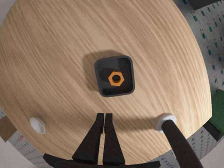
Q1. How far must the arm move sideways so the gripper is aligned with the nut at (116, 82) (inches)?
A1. Right: 0.8 in

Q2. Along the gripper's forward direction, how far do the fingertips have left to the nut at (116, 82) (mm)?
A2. About 155 mm

